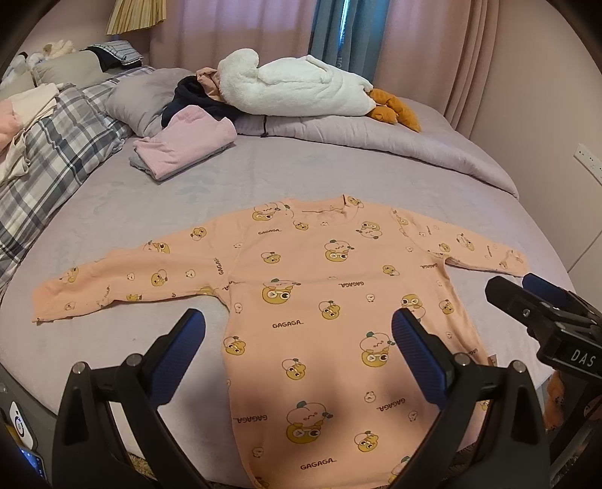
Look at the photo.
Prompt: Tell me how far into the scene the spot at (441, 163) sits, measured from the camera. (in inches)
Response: Close to 25.6 inches.

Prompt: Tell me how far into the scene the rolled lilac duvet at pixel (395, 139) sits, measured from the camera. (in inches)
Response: Close to 24.4 inches.

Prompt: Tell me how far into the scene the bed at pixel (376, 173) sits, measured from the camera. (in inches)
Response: Close to 21.4 inches.

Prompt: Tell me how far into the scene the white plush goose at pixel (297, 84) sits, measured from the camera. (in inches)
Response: Close to 20.1 inches.

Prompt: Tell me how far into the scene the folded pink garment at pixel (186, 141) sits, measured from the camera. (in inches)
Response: Close to 17.7 inches.

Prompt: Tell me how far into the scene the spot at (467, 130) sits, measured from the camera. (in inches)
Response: Close to 48.1 inches.

